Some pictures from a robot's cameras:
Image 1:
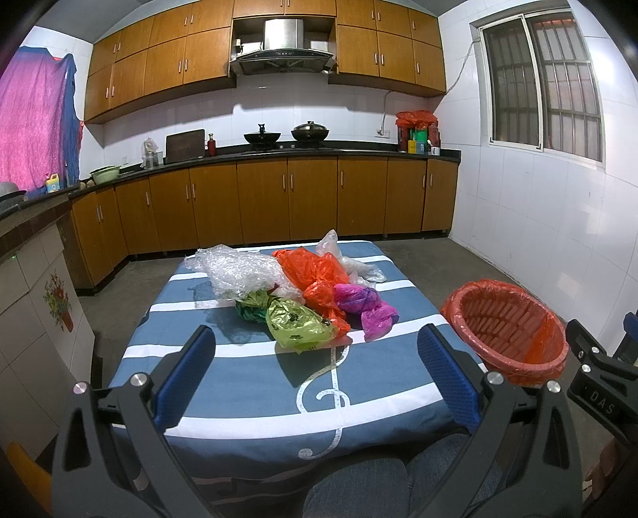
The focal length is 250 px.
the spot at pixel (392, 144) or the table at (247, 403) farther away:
The spot at pixel (392, 144)
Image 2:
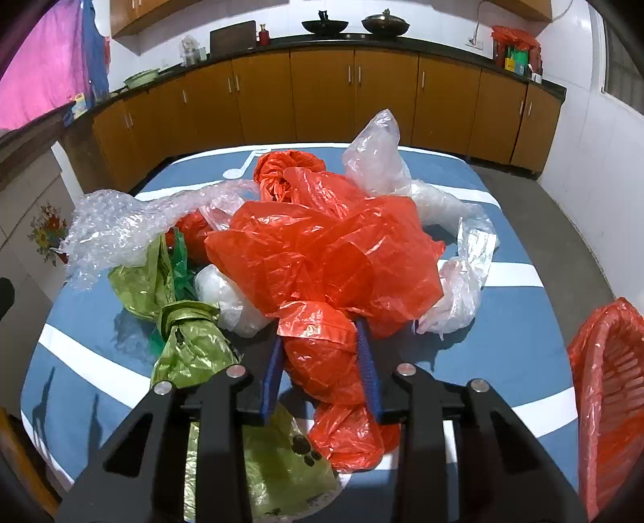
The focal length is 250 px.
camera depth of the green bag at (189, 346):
10 cm
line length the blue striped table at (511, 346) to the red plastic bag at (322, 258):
16 cm
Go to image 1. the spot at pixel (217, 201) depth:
171 cm
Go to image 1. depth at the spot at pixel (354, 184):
183 cm
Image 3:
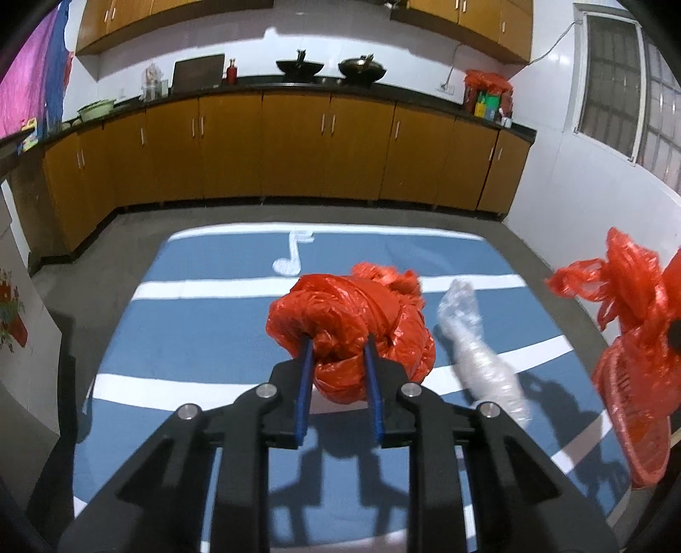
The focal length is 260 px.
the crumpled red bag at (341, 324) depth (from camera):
11 cm
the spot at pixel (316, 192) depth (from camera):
155 cm
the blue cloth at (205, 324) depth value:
23 cm
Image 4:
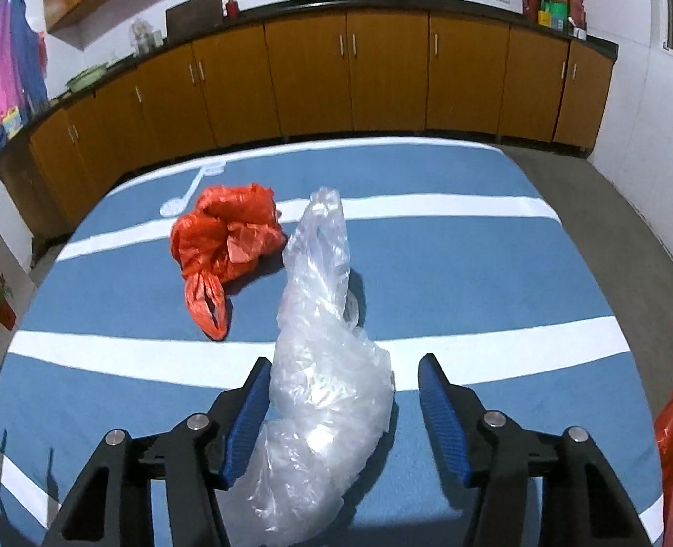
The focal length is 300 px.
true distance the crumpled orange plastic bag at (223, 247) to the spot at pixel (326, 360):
11 cm
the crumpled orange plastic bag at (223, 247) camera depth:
18 cm
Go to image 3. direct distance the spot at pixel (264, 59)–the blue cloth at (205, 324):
199 cm
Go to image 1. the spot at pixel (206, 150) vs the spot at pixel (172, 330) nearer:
The spot at pixel (172, 330)
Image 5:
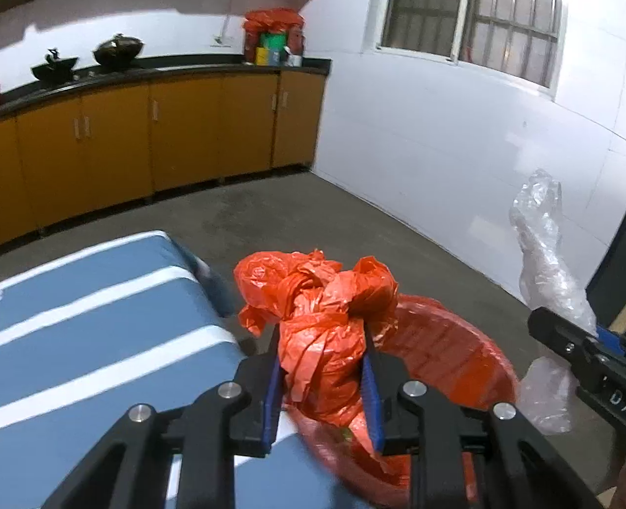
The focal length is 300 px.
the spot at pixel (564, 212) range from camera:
95 cm
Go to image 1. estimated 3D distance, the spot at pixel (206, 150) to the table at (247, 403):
232 cm
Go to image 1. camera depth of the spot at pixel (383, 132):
218 cm
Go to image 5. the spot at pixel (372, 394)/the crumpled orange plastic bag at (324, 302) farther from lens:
The crumpled orange plastic bag at (324, 302)
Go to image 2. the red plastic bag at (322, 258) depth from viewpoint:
11 cm
